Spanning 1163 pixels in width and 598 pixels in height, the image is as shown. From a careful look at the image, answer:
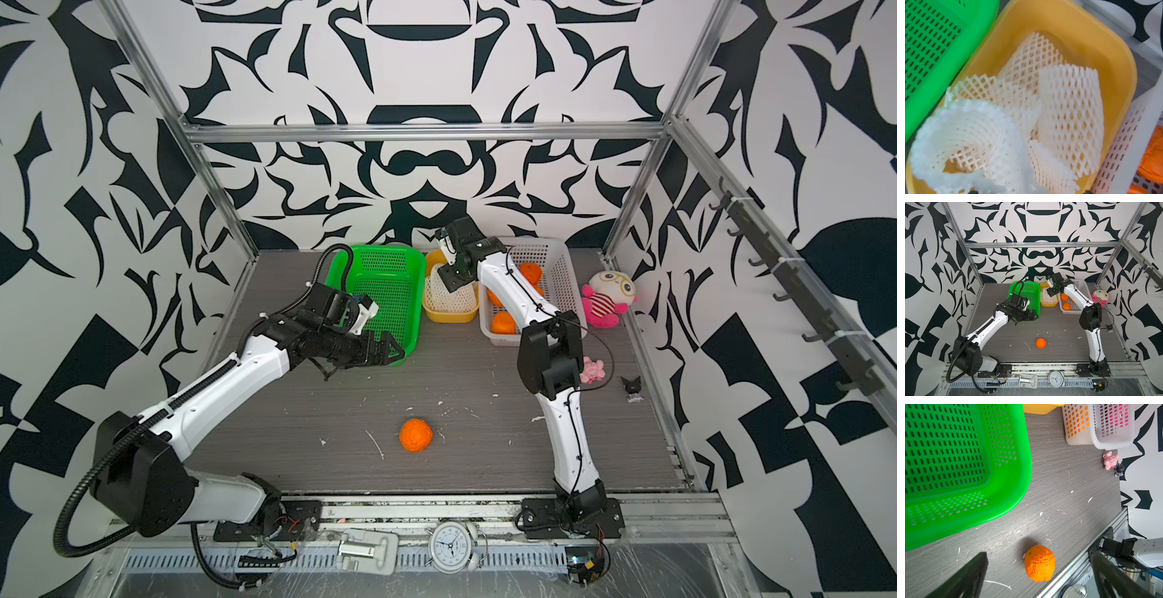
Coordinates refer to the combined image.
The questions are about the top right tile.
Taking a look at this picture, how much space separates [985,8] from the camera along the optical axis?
142 mm

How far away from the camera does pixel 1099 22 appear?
0.192m

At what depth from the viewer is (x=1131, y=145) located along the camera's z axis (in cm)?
13.5

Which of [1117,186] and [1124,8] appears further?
[1124,8]

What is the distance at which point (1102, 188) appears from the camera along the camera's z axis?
14.5cm

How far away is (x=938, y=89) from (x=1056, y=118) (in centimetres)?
9.8

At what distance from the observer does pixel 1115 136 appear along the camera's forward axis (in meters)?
0.179

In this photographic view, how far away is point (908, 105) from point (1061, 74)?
0.123 meters

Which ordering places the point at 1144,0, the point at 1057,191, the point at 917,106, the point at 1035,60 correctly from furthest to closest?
the point at 1144,0 > the point at 1035,60 > the point at 1057,191 > the point at 917,106

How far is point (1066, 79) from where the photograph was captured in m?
0.149

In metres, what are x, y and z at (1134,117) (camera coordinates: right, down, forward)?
(0.097, 0.019, 0.161)

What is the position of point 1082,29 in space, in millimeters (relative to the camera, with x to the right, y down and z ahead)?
(58, -75, 203)

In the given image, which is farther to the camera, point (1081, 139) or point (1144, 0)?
point (1144, 0)

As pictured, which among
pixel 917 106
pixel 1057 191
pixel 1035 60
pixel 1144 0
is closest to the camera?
pixel 917 106

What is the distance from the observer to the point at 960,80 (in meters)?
0.150

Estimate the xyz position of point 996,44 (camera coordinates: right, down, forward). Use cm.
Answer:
(-4.2, -5.2, 18.4)

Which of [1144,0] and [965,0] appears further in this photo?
[1144,0]

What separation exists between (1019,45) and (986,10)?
0.078m

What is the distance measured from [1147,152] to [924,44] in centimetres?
29.9

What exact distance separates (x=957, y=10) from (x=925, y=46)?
0.062m

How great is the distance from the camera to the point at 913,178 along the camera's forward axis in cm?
14.3

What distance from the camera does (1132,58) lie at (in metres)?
0.189
